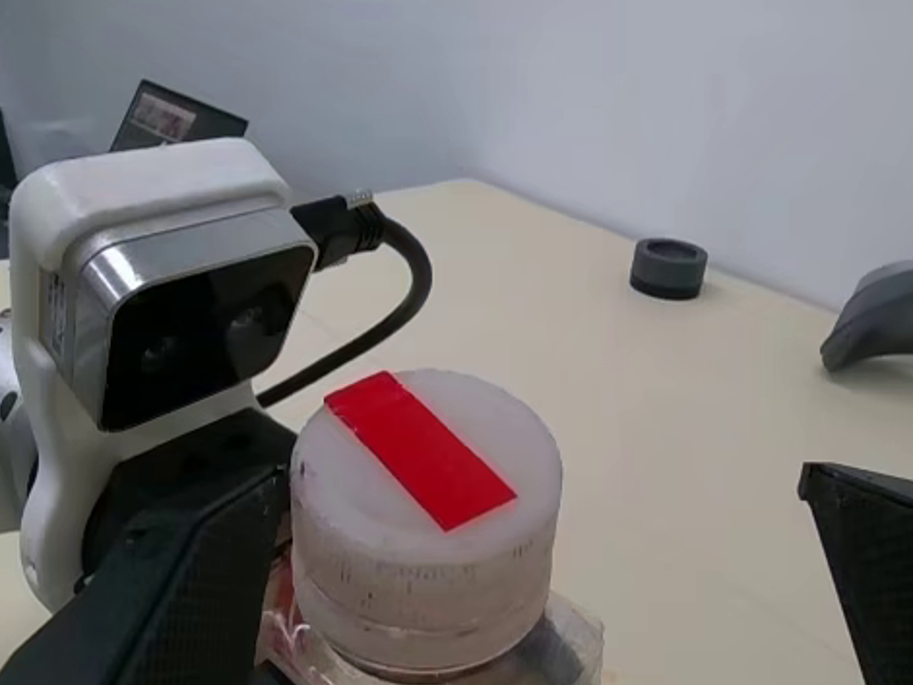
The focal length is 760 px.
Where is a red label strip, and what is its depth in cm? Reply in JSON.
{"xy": [446, 478], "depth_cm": 10.5}
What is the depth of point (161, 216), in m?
0.128
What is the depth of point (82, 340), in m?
0.128
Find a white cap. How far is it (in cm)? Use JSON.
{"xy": [411, 598], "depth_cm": 9.8}
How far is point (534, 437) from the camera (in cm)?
11.2
